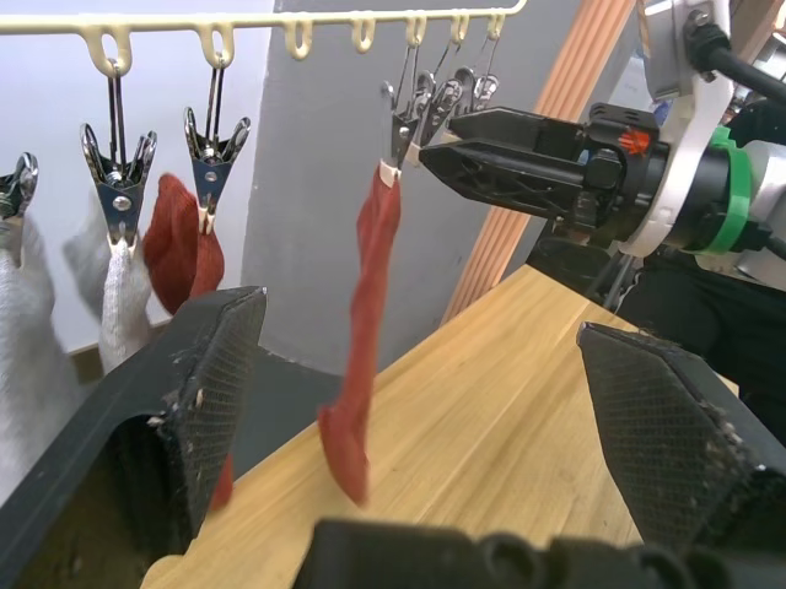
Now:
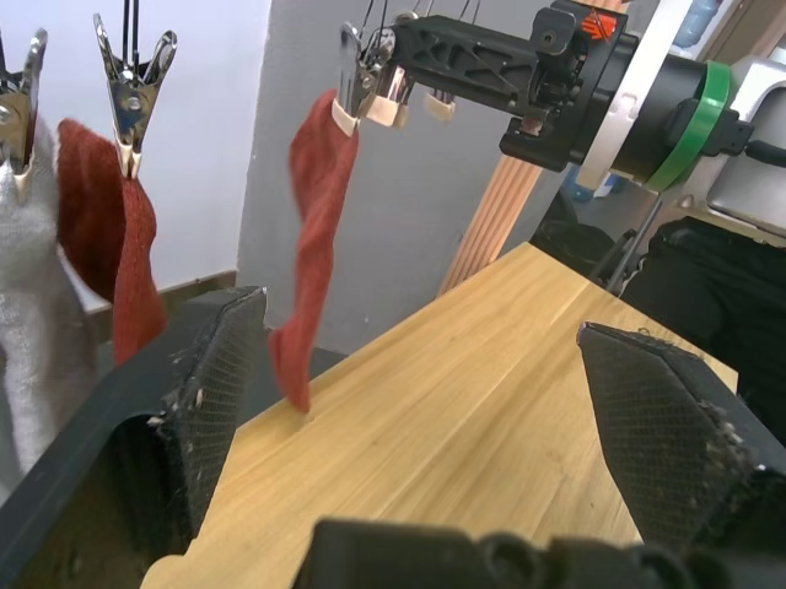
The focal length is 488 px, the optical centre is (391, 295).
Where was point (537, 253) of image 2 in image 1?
[537, 275]
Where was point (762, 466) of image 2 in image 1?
on the gripper
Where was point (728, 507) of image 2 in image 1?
on the gripper
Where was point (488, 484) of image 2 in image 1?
[504, 505]
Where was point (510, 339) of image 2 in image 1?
[516, 361]
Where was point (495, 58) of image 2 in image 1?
moved
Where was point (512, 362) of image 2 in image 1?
[520, 384]
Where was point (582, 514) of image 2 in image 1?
[596, 532]
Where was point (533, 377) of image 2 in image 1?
[541, 398]
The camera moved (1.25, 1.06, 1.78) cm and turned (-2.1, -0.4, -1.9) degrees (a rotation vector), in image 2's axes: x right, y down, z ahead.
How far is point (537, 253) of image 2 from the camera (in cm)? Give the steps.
Match in image 1: (537, 275)
Lens distortion: small
Corrected for the turn = (537, 275) rotated by (2.1, 0.4, 1.9) degrees = (542, 262)
Disparity in y = 262 − 253 = 9 px, too small to triangulate
Estimated depth ≈ 67.1 cm
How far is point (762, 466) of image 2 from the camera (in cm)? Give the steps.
Match in image 1: it moves with the camera, so can't triangulate
Estimated depth ≈ 6.0 cm
